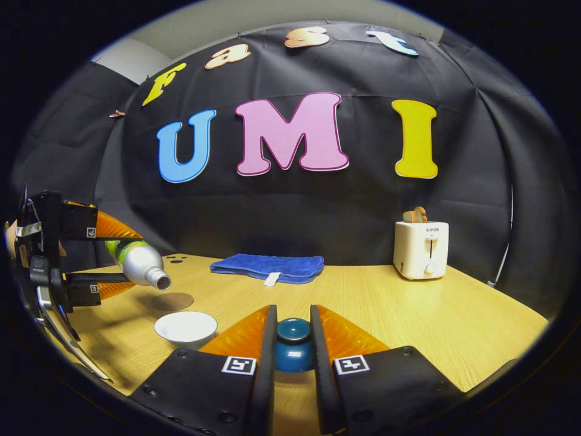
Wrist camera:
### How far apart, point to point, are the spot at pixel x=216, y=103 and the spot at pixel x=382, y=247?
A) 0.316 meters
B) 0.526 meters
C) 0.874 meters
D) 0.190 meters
C)

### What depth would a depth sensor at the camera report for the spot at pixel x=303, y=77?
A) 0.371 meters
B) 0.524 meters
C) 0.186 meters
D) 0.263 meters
B)

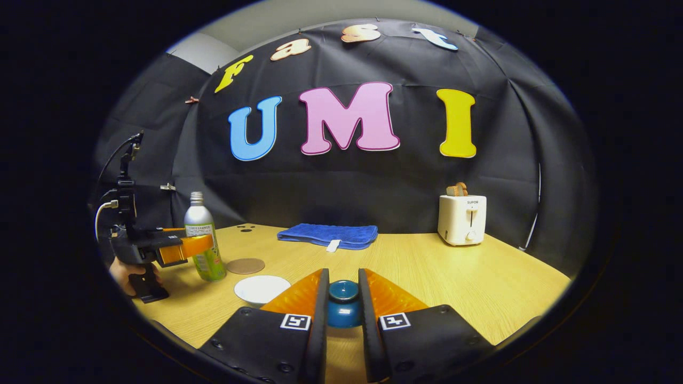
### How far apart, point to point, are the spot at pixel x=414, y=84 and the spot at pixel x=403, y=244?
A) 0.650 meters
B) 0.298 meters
A)

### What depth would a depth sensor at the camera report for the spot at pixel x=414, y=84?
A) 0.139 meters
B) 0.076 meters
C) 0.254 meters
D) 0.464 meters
D)

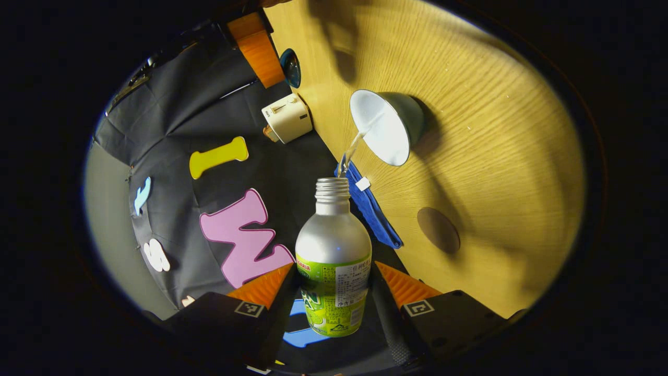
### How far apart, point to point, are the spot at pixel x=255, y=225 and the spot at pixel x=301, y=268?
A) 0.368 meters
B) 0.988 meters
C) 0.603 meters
A)

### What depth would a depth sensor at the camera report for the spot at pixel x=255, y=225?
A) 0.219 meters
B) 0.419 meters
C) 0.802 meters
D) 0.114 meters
B)

